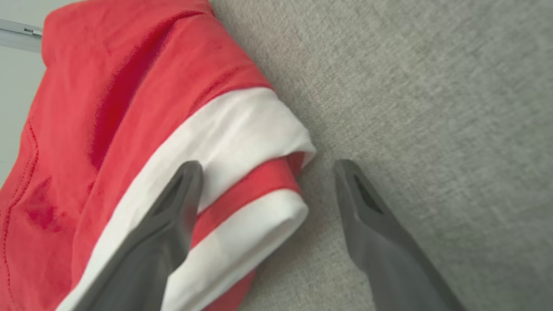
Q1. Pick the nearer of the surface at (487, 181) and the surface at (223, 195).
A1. The surface at (487, 181).

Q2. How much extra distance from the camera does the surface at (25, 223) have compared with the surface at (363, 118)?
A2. Around 6.3 centimetres.

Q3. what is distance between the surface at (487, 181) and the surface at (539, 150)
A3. Around 1.1 centimetres.

